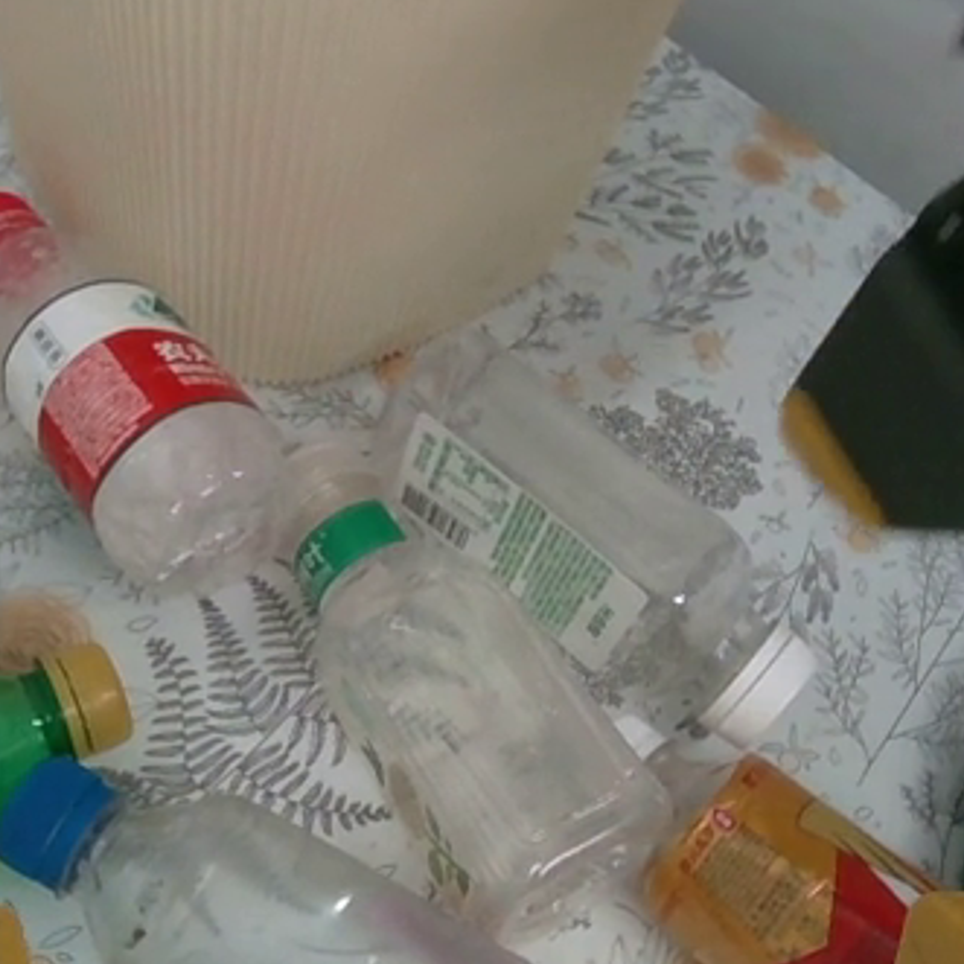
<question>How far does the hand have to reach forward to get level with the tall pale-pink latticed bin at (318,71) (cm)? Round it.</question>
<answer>around 26 cm</answer>
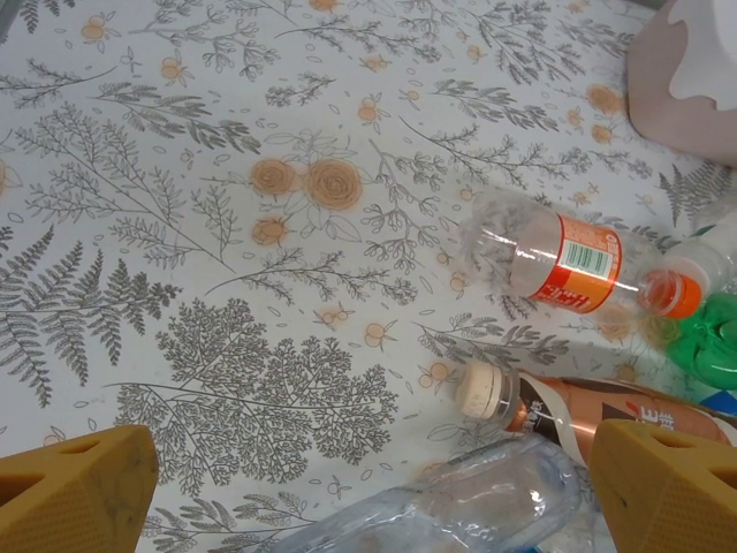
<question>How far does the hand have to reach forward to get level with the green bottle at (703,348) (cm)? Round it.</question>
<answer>around 18 cm</answer>
